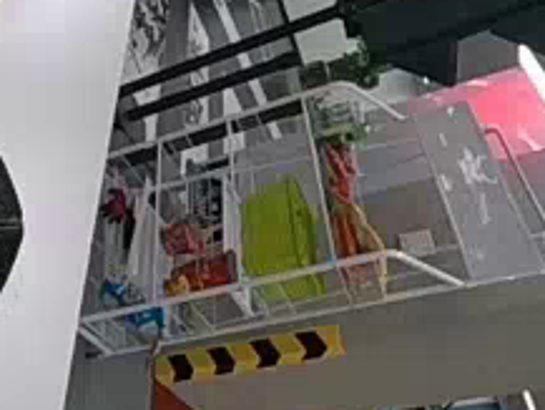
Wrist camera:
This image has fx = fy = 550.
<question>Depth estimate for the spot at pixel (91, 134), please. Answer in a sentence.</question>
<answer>The spot at pixel (91, 134) has a depth from the camera of 0.57 m.</answer>
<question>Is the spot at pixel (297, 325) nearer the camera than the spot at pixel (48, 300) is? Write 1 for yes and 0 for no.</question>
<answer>0</answer>
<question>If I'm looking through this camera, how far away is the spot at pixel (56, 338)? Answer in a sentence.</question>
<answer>The camera is separated from the spot at pixel (56, 338) by 0.42 m.</answer>
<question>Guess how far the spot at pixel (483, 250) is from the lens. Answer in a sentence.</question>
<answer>From where the picture was taken, the spot at pixel (483, 250) is about 1.69 m away.</answer>
